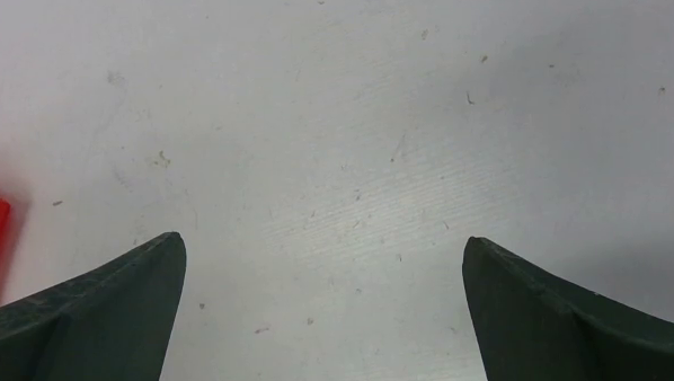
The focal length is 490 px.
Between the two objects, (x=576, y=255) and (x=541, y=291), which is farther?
(x=576, y=255)

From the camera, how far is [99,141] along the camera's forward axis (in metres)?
0.442

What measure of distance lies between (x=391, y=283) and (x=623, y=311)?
0.253 m

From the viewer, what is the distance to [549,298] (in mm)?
94

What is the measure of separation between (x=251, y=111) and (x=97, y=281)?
30.0cm

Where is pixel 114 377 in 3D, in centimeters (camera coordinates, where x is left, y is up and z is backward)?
(4.6, -3.8, -10.0)

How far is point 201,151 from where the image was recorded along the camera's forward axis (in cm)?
40.3

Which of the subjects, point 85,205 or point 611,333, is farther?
point 85,205

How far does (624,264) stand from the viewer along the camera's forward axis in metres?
0.291

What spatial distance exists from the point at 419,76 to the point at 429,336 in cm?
17.9

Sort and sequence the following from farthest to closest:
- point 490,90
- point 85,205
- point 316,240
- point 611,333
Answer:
point 85,205, point 316,240, point 490,90, point 611,333

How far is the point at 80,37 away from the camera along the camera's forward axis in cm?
46.0

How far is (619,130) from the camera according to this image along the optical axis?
11.73 inches

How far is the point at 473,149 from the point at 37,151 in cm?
40.7

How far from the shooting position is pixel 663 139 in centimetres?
28.9

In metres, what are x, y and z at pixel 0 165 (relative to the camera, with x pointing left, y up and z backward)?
(0.339, 0.026, -0.485)

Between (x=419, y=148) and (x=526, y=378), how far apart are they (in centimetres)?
24.8

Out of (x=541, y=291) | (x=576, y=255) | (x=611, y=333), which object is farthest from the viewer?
(x=576, y=255)

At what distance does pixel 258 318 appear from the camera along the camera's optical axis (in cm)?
37.3

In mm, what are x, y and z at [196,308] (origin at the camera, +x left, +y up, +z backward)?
(113, -94, -392)

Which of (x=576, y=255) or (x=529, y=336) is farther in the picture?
(x=576, y=255)

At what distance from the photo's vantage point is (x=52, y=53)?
472 millimetres

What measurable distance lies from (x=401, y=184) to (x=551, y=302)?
25.2 cm
